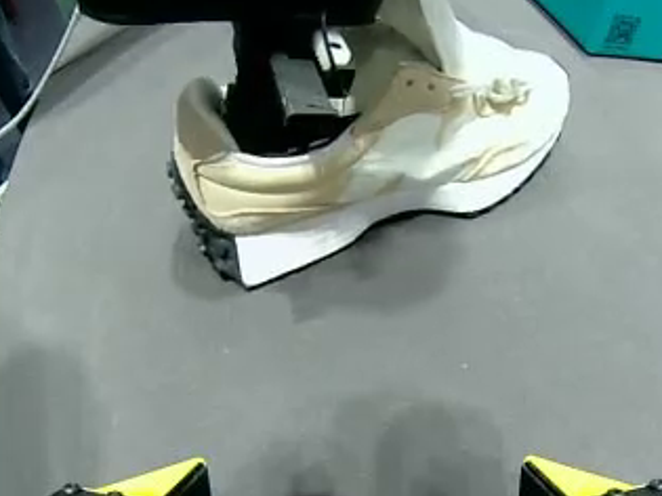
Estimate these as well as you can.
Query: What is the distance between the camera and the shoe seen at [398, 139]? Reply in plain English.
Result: The shoe seen at [398, 139] is at a depth of 227 millimetres.
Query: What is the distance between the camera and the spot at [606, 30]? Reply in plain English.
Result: The spot at [606, 30] is at a depth of 372 millimetres.
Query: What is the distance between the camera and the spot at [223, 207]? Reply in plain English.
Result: The spot at [223, 207] is at a depth of 233 millimetres.
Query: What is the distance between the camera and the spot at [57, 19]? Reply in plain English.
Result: The spot at [57, 19] is at a depth of 2476 millimetres.
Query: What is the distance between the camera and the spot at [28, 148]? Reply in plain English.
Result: The spot at [28, 148] is at a depth of 389 millimetres.
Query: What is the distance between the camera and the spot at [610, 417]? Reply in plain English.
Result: The spot at [610, 417] is at a depth of 210 millimetres.
